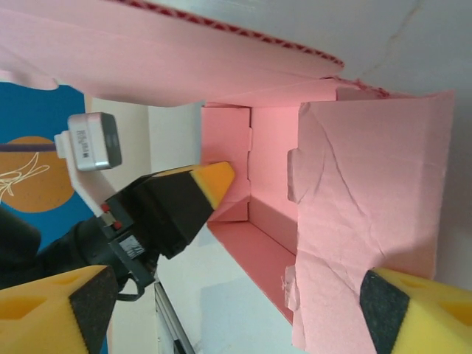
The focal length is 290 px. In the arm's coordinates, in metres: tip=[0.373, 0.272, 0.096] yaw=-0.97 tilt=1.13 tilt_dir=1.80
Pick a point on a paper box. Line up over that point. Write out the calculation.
Paper box: at (338, 158)
Spot straight below the gripper: (323, 260)
Error right in the image ~ 0.005 m
Error up in the image ~ 0.039 m
Image right, in the arm's axes = (cos(yaw), sin(yaw)) = (cos(-0.97), sin(-0.97)) = (0.565, -0.825)
Image up, in the arm's axes = (-sin(yaw), cos(yaw)) = (0.825, 0.565)
Move = error right * image right + error up * image up = 0.005 * (0.565, -0.825) + 0.039 * (0.825, 0.565) = (0.035, 0.018) m
Target = tip + move = (0.373, 0.272) + (0.035, 0.018) = (0.408, 0.290) m
Length of the move = sqrt(0.035**2 + 0.018**2) = 0.039 m
Lined up before moving (within 0.02 m)? 0.039 >= 0.02, so no
